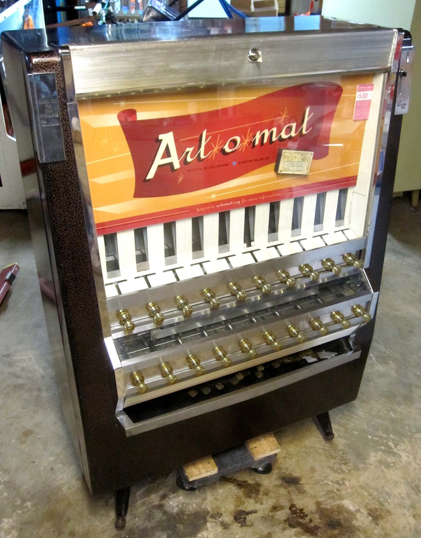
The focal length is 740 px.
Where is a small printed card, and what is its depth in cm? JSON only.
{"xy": [293, 162], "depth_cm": 186.4}
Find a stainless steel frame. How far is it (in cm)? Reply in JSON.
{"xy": [228, 56], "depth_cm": 164.1}
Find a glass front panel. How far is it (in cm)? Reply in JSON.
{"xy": [227, 175], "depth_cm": 180.3}
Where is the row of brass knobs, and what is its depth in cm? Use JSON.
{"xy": [237, 291], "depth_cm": 191.0}
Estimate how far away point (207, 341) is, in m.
1.911
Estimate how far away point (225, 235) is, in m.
1.968
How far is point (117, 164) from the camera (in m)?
1.674
